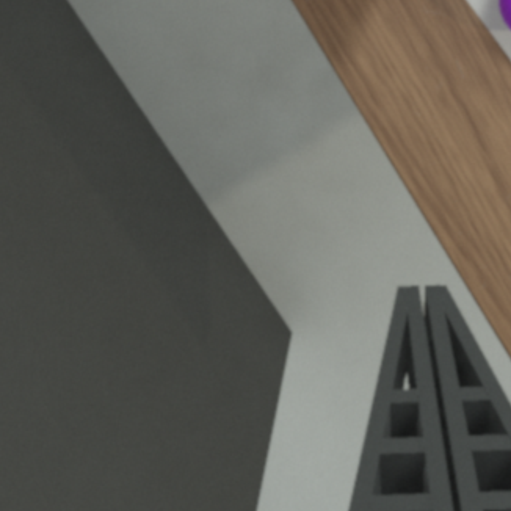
The point at 322,14 lies ahead of the gripper tips, along the gripper axis, by 38.5 cm.
With respect to the fingers, the point at 322,14 is located on the left.
